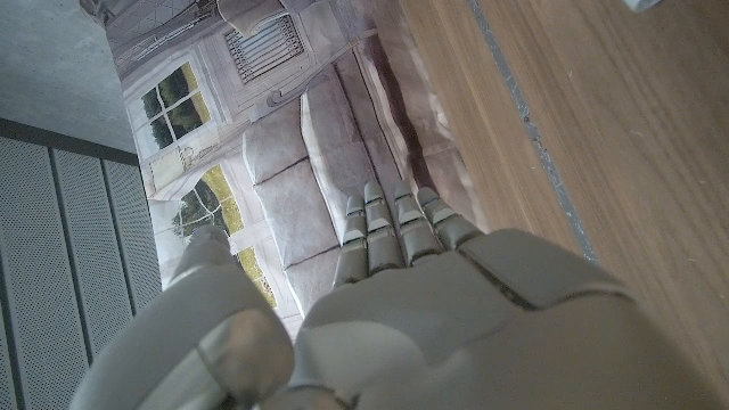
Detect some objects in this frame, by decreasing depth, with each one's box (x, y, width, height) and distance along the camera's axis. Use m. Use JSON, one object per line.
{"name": "gray perforated panel", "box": [104, 161, 57, 150], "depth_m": 1.384}
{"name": "gray perforated panel", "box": [55, 150, 76, 205], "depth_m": 1.164}

